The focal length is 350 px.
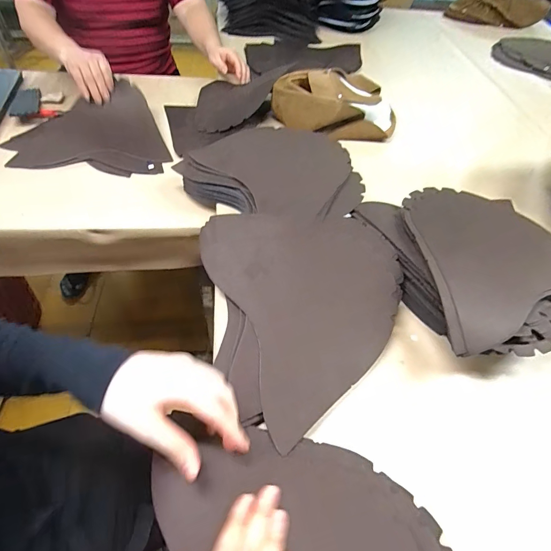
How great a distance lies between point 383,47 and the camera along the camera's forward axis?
0.915 meters

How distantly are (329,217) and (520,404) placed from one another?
0.312 m

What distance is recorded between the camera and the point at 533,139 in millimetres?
789

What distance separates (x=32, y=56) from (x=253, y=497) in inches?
93.71

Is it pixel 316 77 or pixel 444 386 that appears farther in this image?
pixel 316 77

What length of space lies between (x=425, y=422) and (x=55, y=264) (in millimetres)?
613

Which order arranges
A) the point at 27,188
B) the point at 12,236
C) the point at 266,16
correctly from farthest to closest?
the point at 266,16 → the point at 27,188 → the point at 12,236

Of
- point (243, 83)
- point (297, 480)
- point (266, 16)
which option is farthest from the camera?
point (266, 16)

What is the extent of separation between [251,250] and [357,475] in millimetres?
265

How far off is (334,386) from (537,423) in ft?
0.769

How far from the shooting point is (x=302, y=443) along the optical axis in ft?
1.175

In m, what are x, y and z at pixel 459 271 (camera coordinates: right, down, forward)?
(0.215, -0.009, 0.423)

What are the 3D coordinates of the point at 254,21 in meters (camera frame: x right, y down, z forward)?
(-0.060, -0.699, 0.872)

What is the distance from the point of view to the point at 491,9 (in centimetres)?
104.0

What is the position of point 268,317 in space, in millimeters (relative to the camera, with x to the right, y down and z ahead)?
(-11, 47, 428)

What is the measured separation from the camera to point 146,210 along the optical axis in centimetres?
61.8

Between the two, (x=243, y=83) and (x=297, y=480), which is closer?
(x=297, y=480)

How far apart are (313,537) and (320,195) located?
1.267 ft

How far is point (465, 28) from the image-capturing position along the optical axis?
1024 millimetres

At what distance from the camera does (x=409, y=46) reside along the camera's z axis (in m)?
0.928

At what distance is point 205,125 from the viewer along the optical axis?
0.670m

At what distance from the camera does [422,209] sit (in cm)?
48.8

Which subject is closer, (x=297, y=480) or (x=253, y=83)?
(x=297, y=480)
